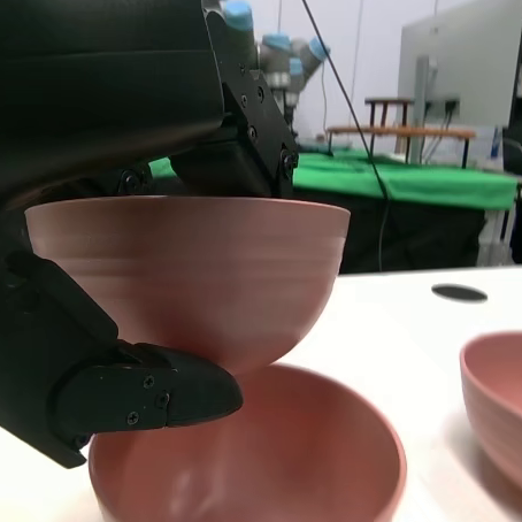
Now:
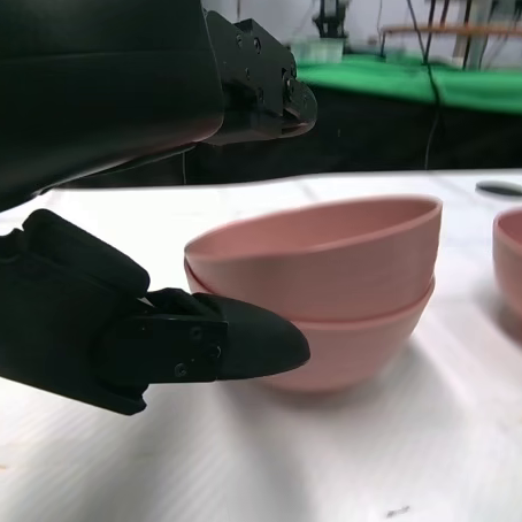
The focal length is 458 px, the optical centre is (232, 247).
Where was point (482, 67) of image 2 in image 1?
[422, 164]
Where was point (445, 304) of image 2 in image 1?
[419, 452]
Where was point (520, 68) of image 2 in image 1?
[457, 165]
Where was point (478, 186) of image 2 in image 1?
[433, 289]
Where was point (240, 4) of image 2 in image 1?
hidden
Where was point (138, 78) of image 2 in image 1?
on the gripper
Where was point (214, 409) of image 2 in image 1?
out of view
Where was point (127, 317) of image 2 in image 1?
on the gripper
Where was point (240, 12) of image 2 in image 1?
hidden
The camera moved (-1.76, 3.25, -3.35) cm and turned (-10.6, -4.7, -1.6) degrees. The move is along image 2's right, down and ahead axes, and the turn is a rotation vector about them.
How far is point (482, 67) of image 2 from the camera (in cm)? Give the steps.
In image 1: (422, 164)
Lens distortion: small
Without the rotation = (422, 164) rotated by (10.6, 4.7, 1.6) degrees = (483, 74)
Shift in y = 74 − 67 = 7 px, too small to triangulate
Estimated depth ≈ 133.7 cm
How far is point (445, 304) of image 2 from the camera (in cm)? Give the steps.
In image 1: (419, 452)
Lens distortion: small
Without the rotation = (419, 452) rotated by (10.6, 4.7, 1.6) degrees = (446, 368)
Shift in y = 368 − 304 = 64 px
Pixels from centre = 368 − 247 = 121 px
Depth = (focal length × move down − pixels from centre × move ahead) ÷ shift = (458 × 3.25 − 121 × (-3.35)) ÷ 64 = (1488.5 − (-405.35)) ÷ 64 = 1893.85 ÷ 64 = 29.6 cm
